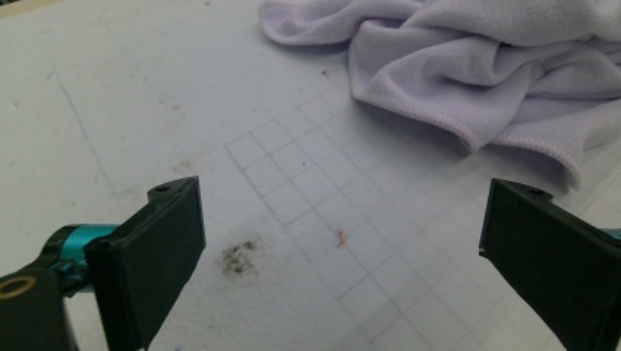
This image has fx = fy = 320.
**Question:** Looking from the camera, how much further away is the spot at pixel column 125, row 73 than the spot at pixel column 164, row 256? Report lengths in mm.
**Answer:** Approximately 178 mm.

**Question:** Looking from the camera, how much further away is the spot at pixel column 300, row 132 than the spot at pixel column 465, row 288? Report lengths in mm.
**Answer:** Approximately 58 mm.

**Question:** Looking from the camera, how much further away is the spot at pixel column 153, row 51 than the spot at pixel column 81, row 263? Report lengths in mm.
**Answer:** Approximately 199 mm.

